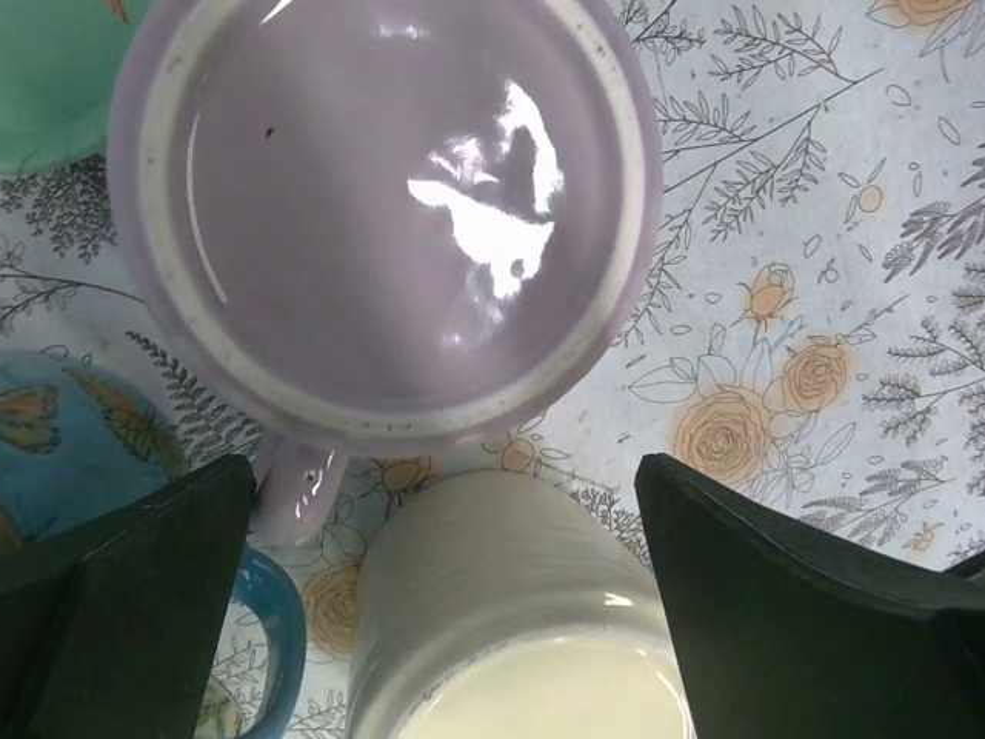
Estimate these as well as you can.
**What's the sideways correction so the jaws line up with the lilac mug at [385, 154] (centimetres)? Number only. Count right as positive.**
-1.1

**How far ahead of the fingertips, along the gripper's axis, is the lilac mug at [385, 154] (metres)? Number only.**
0.025

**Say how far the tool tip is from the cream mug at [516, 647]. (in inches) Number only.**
1.8

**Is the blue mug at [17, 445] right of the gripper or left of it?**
left

